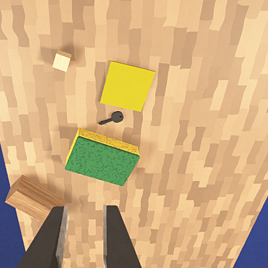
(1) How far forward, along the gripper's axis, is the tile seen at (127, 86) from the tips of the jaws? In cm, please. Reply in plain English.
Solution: Approximately 30.0 centimeters.
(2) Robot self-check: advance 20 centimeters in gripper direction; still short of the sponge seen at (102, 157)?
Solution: yes
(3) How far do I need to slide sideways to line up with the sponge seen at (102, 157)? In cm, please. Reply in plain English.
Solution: Estimate: 0.5 centimeters to the right.
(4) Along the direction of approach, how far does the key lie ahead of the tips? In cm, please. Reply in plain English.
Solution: Looks like 30.2 centimeters.
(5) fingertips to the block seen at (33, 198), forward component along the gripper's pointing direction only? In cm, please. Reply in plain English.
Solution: Estimated 27.0 centimeters.
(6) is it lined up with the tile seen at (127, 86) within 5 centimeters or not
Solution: no
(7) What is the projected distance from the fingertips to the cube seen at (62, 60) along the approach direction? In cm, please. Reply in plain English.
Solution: The cube seen at (62, 60): 28.0 centimeters.
